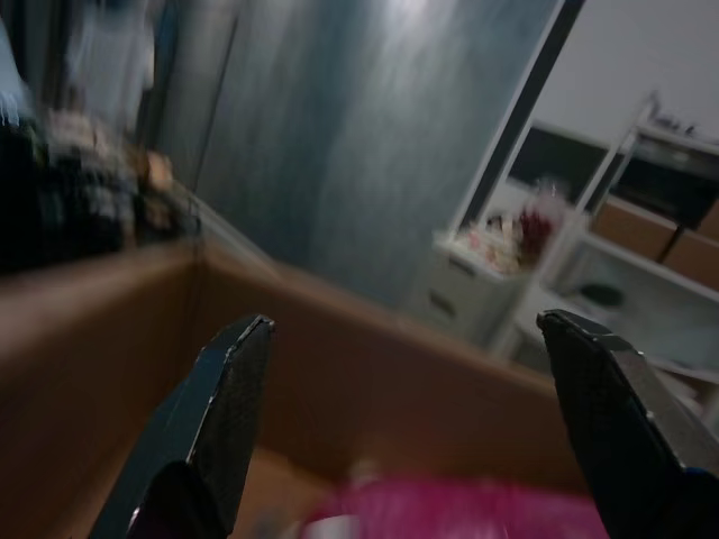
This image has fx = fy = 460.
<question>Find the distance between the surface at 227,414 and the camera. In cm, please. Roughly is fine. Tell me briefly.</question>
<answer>It's roughly 8 cm from the lens.</answer>
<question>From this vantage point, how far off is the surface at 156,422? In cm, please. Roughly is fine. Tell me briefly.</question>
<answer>7 cm.</answer>
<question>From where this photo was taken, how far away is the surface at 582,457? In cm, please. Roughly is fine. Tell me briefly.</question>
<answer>It's about 9 cm away.</answer>
